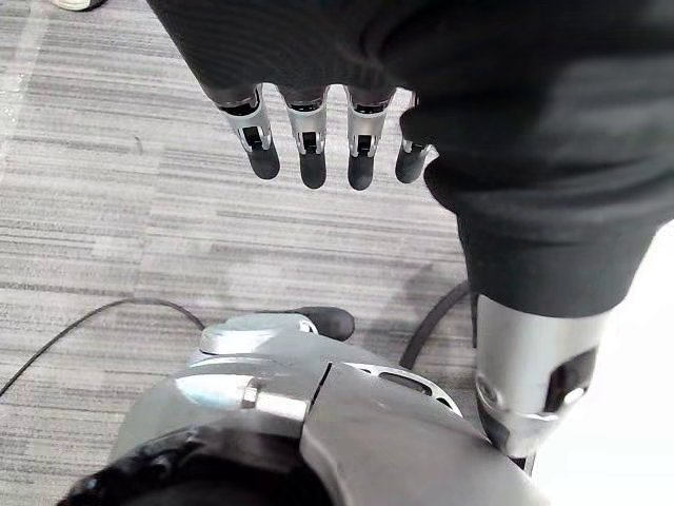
What is the distance between the camera and pixel (358,299)?
A) 60.0 cm
B) 36.3 cm
A)
More than 40 cm between the camera and pixel (183,170)?
A) No
B) Yes
B)
Please compute the straight-line distance between pixel (268,377) and pixel (80,225).
A) 125.9 cm
B) 67.0 cm
B)
Depth check: which is nearer the camera, pixel (340,75) or pixel (268,377)?
A) pixel (268,377)
B) pixel (340,75)
B)
what is distance of pixel (80,225) to the camera
A) 39.7 cm
B) 58.5 cm
B)
